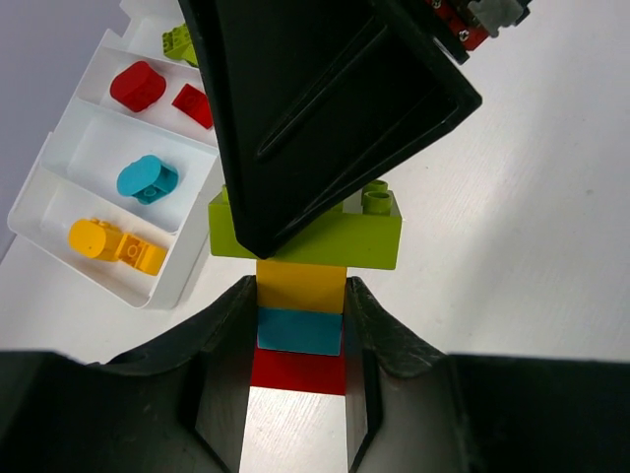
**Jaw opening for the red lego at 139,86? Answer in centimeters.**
5.8 centimeters wide.

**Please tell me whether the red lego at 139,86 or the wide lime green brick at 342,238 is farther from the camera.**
The red lego is the farther one.

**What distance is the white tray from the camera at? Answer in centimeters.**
It's roughly 51.3 centimeters from the lens.

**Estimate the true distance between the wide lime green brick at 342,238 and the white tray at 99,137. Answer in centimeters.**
50.6 centimeters

